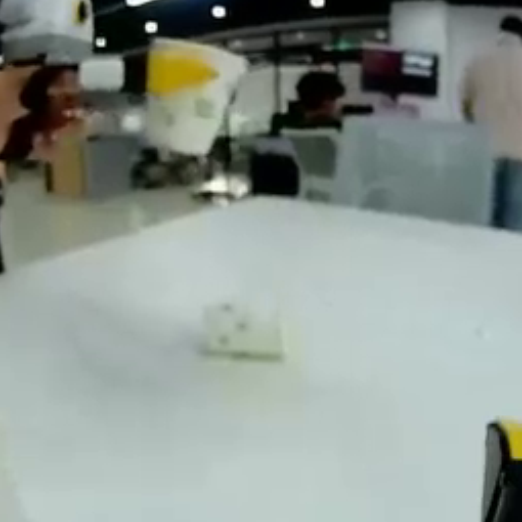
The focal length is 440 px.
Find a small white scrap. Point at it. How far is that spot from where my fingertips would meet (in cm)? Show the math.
Where the fingertips would meet: at (265, 410), depth ~ 12.8 cm
Small white scrap: at (236, 330), depth ~ 43.0 cm
Forward = object depth - fingertip depth = 43.0 - 12.8 = 30.2 cm
Right of the fingertips ~ -0.4 cm
Down from the fingertips ~ 4.3 cm
Distance = sqrt(forward**2 + right**2 + down**2) = sqrt(30.2**2 + (-0.4)**2 + 4.3**2) = 30.5 cm
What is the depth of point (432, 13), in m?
4.341
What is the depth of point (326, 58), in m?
5.465
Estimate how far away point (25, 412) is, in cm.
34.4
